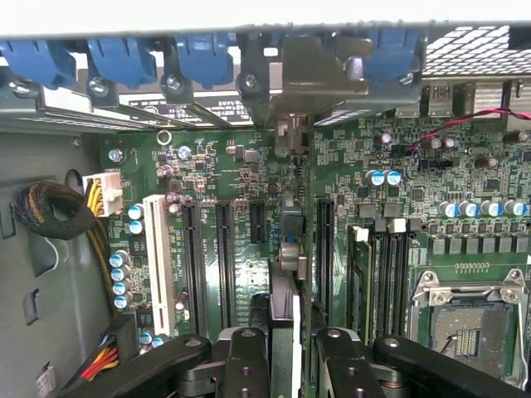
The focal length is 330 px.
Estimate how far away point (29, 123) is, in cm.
11.5
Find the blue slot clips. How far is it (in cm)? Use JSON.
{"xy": [124, 59], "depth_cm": 7.3}
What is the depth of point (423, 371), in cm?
8.6
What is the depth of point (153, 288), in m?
0.198
